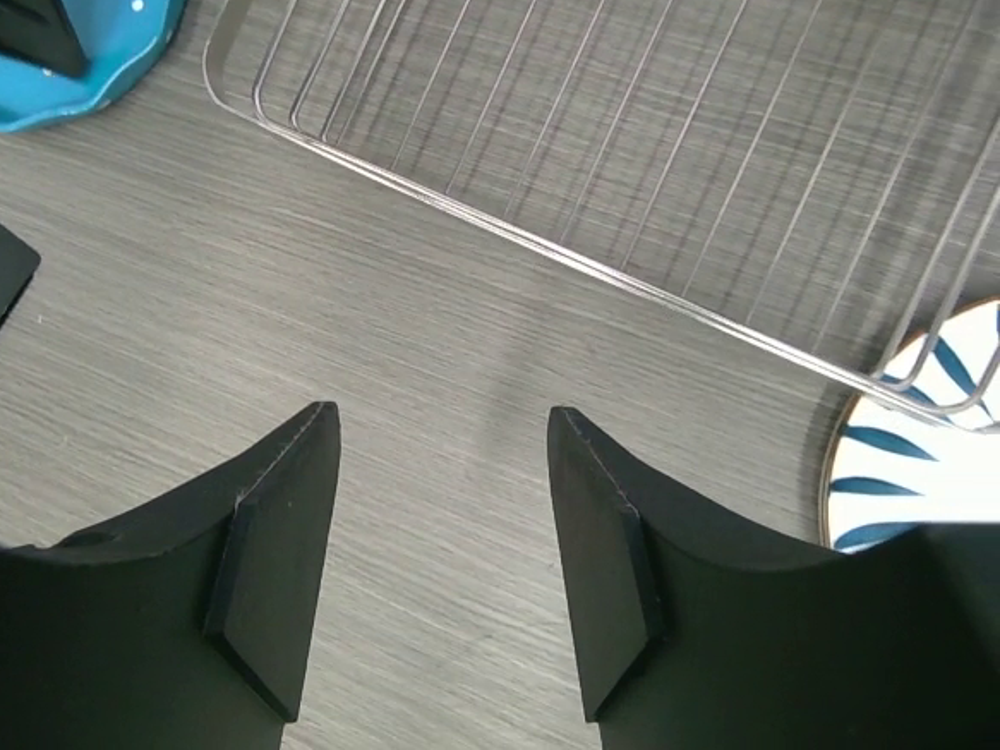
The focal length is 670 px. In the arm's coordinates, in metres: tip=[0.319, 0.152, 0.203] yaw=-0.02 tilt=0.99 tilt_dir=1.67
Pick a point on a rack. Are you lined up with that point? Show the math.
Rack: pixel (738, 122)
Spot straight below the gripper: (513, 412)
Gap right in the picture ≈ 0.109 m
Gap up in the picture ≈ 0.140 m
Picture right, in the arm's axes = (cos(yaw), sin(yaw)) = (cos(-0.02), sin(-0.02)) = (1.000, -0.020)
Picture up, in the arm's axes = (-sin(yaw), cos(yaw)) = (0.020, 1.000)
Move = gap right * picture right + gap up * picture up = 0.109 * (1.000, -0.020) + 0.140 * (0.020, 1.000) = (0.112, 0.138) m
Goal = tip + move = (0.319, 0.152) + (0.112, 0.138) = (0.431, 0.290) m
Length of the move = sqrt(0.112^2 + 0.138^2) = 0.178 m
Lined up (within 0.02 m)? 0.178 >= 0.02, so no
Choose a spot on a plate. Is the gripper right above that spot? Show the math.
Plate: pixel (899, 474)
Spot straight below the gripper: (513, 412)
Gap right in the picture ≈ 0.171 m
Gap up in the picture ≈ -0.026 m
Picture right, in the arm's axes = (cos(yaw), sin(yaw)) = (cos(-0.02), sin(-0.02)) = (1.000, -0.020)
Picture up, in the arm's axes = (-sin(yaw), cos(yaw)) = (0.020, 1.000)
Move = gap right * picture right + gap up * picture up = 0.171 * (1.000, -0.020) + (-0.026) * (0.020, 1.000) = (0.170, -0.029) m
Goal = tip + move = (0.319, 0.152) + (0.170, -0.029) = (0.489, 0.123) m
Length of the move = sqrt(0.170^2 + (-0.029)^2) = 0.172 m
Lined up (within 0.02 m)? 0.172 >= 0.02, so no
